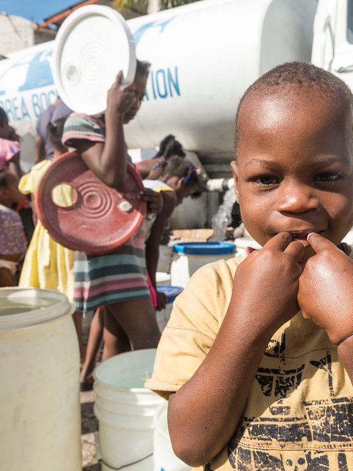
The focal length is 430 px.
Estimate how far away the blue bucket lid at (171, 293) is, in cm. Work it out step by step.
Endpoints: (156, 289), (183, 289)
True span ≈ 18.0 cm
Span in pixels = 183 - 156 = 27 px
Distance = focal length * true span / span in pixels = 430 * 18.0 / 27 = 286.7 cm
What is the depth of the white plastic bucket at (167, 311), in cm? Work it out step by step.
Endpoints: (181, 287), (160, 331)
True span ≈ 32.3 cm
Span in pixels = sqrt((181 - 160)^2 + (331 - 287)^2) = 49 px
Distance = focal length * true span / span in pixels = 430 * 32.3 / 49 = 283.4 cm
